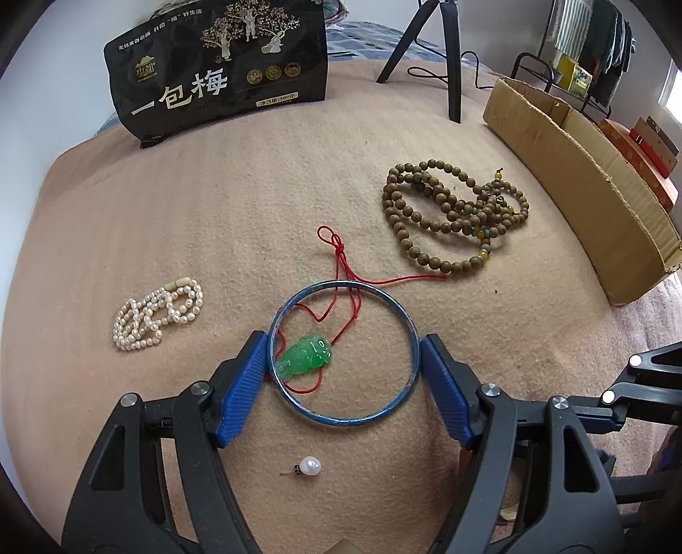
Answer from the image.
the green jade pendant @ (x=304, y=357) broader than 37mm no
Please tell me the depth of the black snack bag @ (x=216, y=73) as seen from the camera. 18.8cm
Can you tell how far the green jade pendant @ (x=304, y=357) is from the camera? 11.3cm
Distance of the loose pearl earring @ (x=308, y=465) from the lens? 8.6cm
